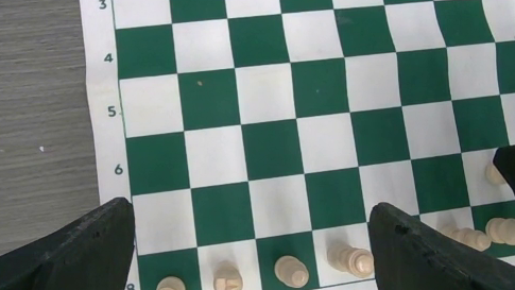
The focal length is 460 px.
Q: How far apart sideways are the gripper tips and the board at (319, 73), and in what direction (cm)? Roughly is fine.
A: 4 to the right
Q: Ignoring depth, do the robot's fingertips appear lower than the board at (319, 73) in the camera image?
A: yes
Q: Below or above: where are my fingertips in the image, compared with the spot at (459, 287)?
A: above
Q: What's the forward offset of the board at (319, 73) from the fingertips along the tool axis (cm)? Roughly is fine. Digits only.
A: 16
